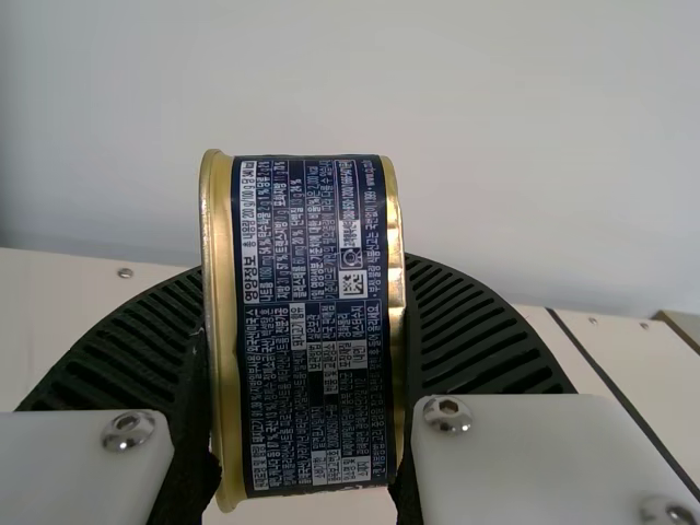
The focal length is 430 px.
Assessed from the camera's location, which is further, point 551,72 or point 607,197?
point 607,197

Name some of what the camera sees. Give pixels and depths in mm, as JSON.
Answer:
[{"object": "can", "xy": [317, 328], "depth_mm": 100}]

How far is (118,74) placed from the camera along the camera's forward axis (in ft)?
1.233

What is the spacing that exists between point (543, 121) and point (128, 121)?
1.494 feet

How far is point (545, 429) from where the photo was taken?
0.066 meters

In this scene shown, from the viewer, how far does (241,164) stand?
0.330 feet

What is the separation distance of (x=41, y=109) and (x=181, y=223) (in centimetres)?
16.2

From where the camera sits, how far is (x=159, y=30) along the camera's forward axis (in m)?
0.367

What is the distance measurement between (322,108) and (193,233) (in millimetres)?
202

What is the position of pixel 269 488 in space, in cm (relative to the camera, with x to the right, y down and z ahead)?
(-1.9, 5.6, 10.1)

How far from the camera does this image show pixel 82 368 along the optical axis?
0.273ft

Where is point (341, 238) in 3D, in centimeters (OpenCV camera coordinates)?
(-0.2, -0.4, 10.1)

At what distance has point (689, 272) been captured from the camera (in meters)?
0.778

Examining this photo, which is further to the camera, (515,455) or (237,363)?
(237,363)

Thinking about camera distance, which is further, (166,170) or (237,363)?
(166,170)

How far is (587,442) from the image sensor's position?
0.209ft

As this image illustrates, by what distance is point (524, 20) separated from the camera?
0.447 metres

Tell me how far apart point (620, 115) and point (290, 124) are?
39.4cm
